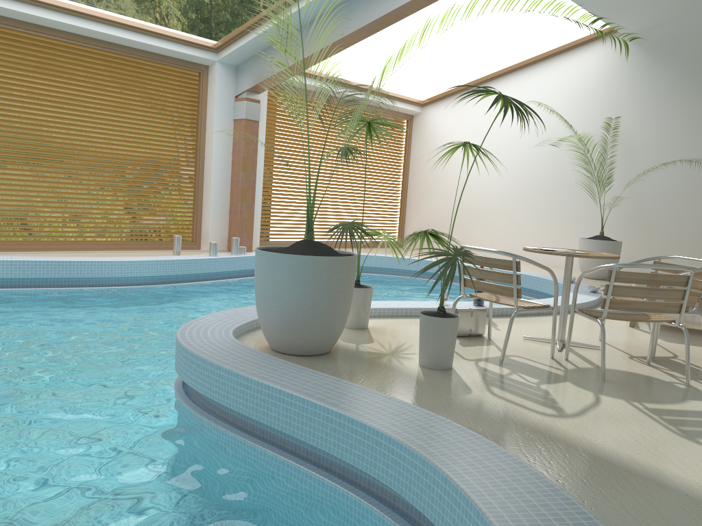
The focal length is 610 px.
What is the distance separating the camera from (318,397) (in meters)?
2.78

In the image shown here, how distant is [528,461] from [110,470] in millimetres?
1780

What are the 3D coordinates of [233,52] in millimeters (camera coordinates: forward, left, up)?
(9447, 1827, 3276)

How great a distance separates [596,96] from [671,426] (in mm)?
9175

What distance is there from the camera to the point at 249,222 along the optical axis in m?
10.2

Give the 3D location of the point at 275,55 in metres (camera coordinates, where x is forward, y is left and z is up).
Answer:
(9.26, 1.14, 3.17)

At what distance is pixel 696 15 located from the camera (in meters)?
9.71

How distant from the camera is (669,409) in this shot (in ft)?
10.6

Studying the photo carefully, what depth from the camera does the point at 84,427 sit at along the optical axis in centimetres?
310

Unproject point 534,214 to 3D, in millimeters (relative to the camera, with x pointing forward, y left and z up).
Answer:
(11731, -3539, 933)

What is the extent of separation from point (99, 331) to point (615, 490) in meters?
4.25

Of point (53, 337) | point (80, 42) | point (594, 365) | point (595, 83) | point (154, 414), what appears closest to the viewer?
point (154, 414)

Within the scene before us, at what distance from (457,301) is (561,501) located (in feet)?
8.31

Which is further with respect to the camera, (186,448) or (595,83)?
(595,83)

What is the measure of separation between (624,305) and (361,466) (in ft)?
7.09

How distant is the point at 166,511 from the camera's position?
7.70ft

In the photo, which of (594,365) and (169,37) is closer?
(594,365)

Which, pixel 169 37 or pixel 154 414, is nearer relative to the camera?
pixel 154 414

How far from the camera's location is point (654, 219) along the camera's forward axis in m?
10.2

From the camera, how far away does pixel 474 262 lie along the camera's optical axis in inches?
168

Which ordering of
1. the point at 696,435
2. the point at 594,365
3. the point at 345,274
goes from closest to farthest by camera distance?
the point at 696,435 → the point at 345,274 → the point at 594,365

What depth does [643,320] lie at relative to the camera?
3.91 m

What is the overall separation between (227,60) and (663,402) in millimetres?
8383
